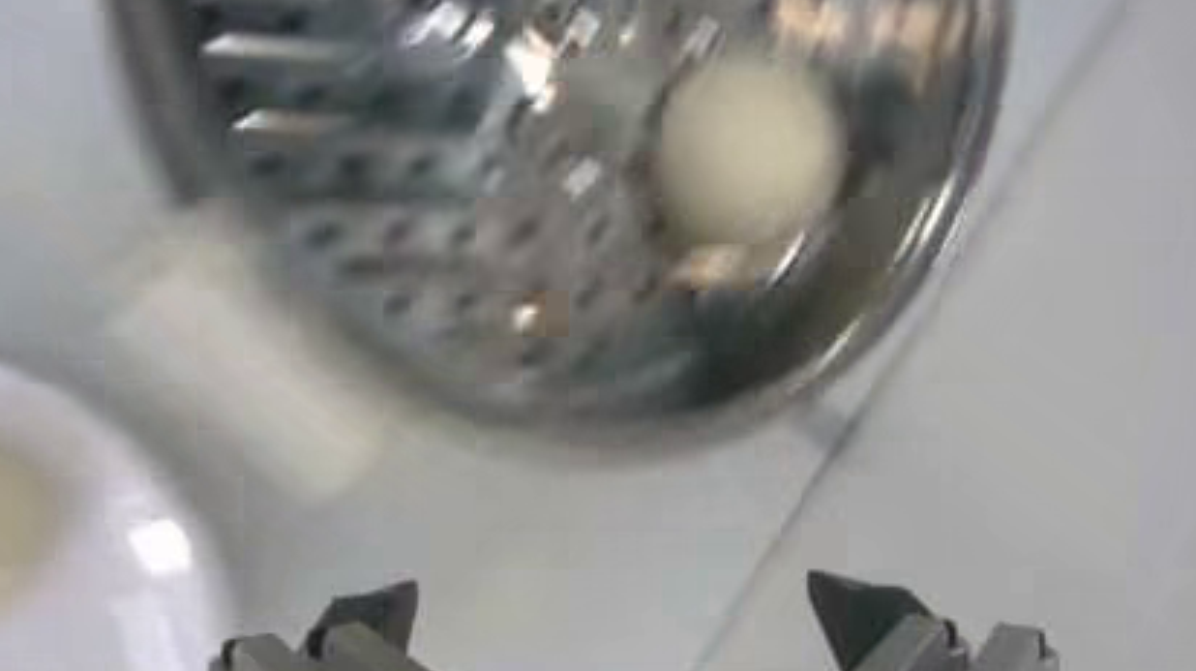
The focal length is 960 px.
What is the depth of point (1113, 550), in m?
0.729
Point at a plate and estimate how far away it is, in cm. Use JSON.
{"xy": [76, 666], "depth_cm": 42.9}
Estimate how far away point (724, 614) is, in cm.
59.3
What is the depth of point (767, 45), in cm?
37.0
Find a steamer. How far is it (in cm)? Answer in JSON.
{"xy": [367, 146], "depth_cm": 31.9}
